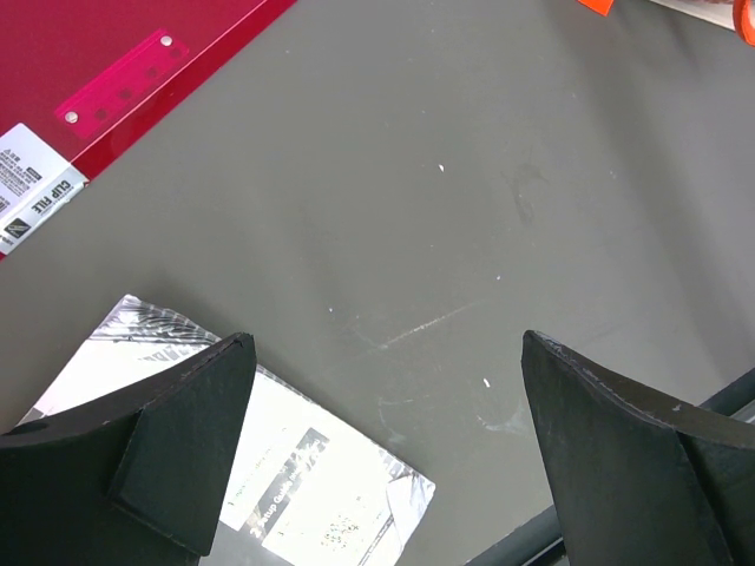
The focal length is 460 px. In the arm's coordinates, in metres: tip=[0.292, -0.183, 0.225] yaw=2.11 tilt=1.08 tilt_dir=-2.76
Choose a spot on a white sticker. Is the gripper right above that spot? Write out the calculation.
White sticker: at (40, 182)
Spot straight below the gripper: (311, 360)
Error right in the image ≈ -0.182 m
Error up in the image ≈ 0.112 m
Image right, in the arm's axes = (cos(yaw), sin(yaw)) = (cos(2.11), sin(2.11)) = (-0.513, 0.858)
Image up, in the arm's axes = (-sin(yaw), cos(yaw)) = (-0.858, -0.513)
Move = error right × image right + error up × image up = -0.182 × (-0.513, 0.858) + 0.112 × (-0.858, -0.513) = (-0.003, -0.214) m
Target = tip + move = (0.292, -0.183) + (-0.003, -0.214) = (0.289, -0.397) m
Length of the move = √((-0.003)² + (-0.214)²) = 0.214 m
Lined up (within 0.02 m)? 0.214 ≥ 0.02, so no
